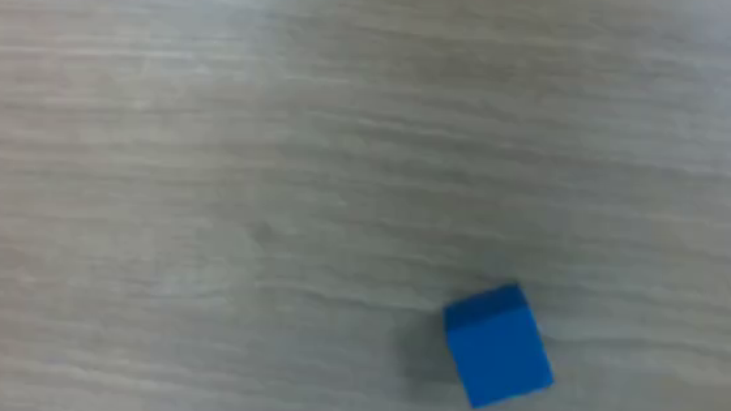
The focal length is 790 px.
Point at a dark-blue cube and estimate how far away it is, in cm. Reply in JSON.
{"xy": [494, 341], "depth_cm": 22.5}
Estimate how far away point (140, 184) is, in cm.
24.5
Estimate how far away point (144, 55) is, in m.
0.236
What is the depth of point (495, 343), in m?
0.225
